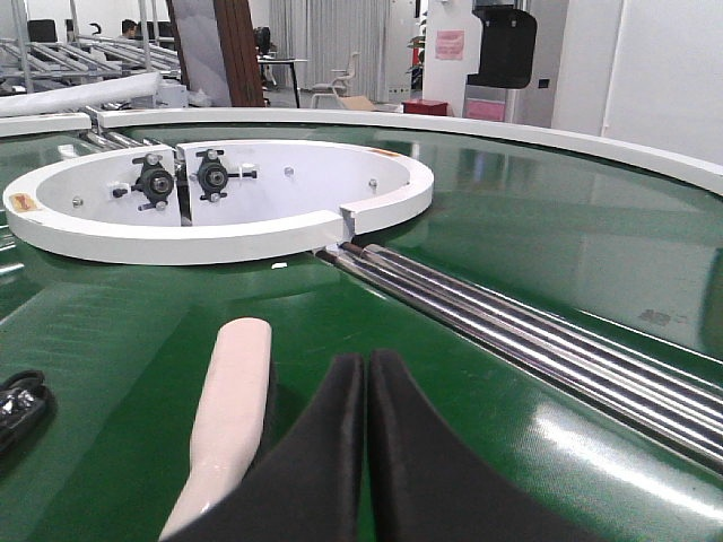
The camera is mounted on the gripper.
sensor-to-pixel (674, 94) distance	308.1cm
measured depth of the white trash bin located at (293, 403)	not in the image
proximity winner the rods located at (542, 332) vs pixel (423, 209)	the rods located at (542, 332)
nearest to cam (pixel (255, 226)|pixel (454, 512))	pixel (454, 512)
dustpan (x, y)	not in this picture
